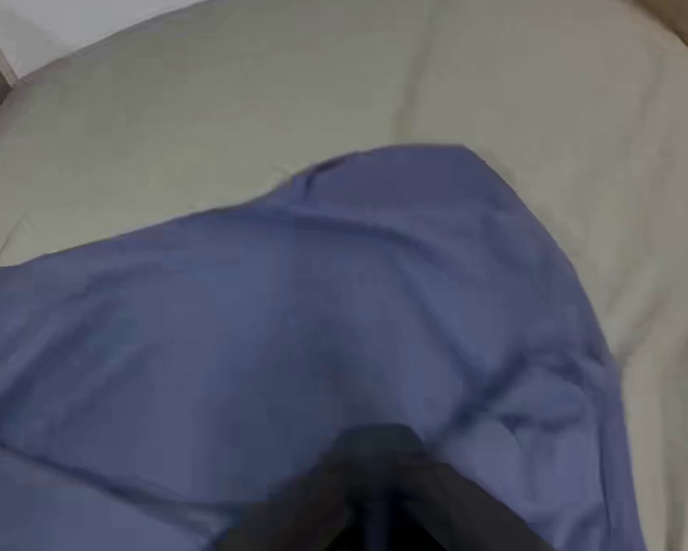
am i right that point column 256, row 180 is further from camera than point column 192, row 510 yes
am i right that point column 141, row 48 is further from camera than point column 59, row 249 yes
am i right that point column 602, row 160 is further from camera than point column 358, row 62 no
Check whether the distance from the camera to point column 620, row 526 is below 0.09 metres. no
